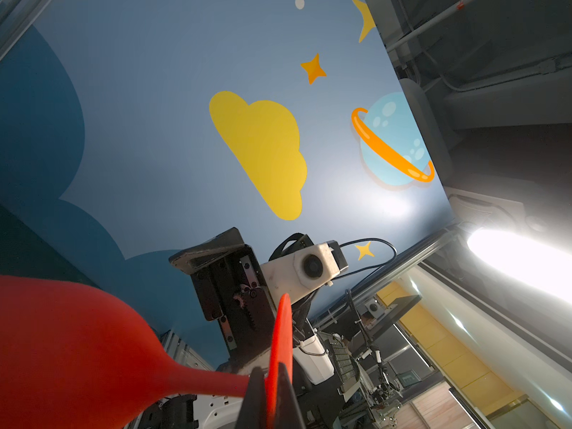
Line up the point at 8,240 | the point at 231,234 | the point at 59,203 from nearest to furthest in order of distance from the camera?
the point at 231,234, the point at 8,240, the point at 59,203

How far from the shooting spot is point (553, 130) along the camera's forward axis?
7.087ft

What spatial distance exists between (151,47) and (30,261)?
1.713ft

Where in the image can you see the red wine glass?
[21,345]

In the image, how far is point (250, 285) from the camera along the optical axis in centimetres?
25.0

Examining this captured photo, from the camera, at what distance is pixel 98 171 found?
57.8 cm

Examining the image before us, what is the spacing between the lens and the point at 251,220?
68.6 centimetres

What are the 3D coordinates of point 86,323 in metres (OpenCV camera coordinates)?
(-0.097, 0.049, 0.104)

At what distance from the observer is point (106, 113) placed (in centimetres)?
55.2

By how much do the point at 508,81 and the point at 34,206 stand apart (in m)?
2.842

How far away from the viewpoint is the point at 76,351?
9.5cm

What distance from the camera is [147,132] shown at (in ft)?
1.898

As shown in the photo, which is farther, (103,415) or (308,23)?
(308,23)

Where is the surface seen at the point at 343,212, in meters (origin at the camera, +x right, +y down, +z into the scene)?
(0.166, 0.000, 0.733)

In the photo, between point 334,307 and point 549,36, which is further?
point 549,36

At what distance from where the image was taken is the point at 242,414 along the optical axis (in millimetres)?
62

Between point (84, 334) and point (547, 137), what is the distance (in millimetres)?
3088

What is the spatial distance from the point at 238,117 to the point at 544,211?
2422 mm
